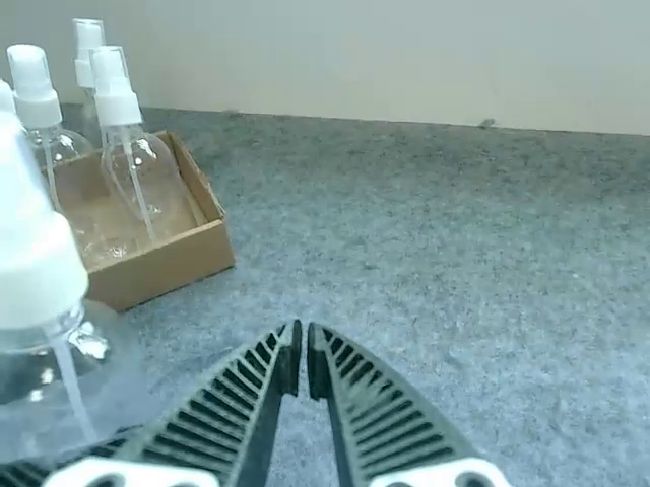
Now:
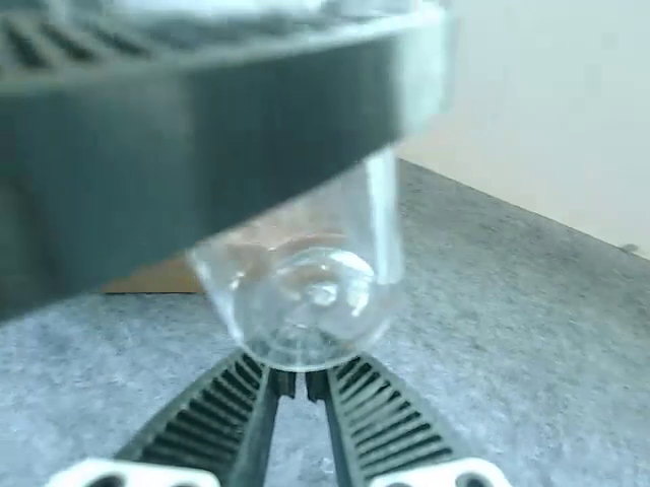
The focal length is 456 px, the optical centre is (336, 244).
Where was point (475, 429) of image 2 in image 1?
[380, 339]
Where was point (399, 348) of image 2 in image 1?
[299, 296]
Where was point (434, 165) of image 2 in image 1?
[293, 110]
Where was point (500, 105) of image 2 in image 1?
[326, 31]
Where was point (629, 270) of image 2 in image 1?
[488, 144]
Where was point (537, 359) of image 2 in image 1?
[423, 257]
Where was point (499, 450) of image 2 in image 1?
[403, 349]
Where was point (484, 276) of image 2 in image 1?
[363, 200]
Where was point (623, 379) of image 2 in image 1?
[498, 245]
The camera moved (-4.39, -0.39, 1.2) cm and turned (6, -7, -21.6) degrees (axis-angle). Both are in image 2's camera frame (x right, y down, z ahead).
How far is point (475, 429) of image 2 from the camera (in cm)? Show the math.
Same point in image 1: (380, 339)
Lens distortion: small
Corrected for the turn = (380, 339) rotated by (-6, 7, 21.6) degrees = (389, 412)
Parallax in x = 389 - 475 = -86 px
Pixels from centre = 389 - 336 = 53 px
Depth = (focal length * move right - pixels from centre * move ahead) / parallax = (456 * (-4.39) - 53 * 1.2) / (-86) = (-2001.84 - 63.6) / (-86) = -2065.44 / (-86) = 24.0 cm
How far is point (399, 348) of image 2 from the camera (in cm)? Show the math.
Same point in image 1: (299, 296)
Lens distortion: small
Corrected for the turn = (299, 296) rotated by (-6, 7, 21.6) degrees = (328, 337)
Parallax in x = 328 - 399 = -71 px
Pixels from centre = 328 - 336 = -8 px
Depth = (focal length * move right - pixels from centre * move ahead) / parallax = (456 * (-4.39) - (-8) * 1.2) / (-71) = (-2001.84 - (-9.6)) / (-71) = -1992.24 / (-71) = 28.1 cm
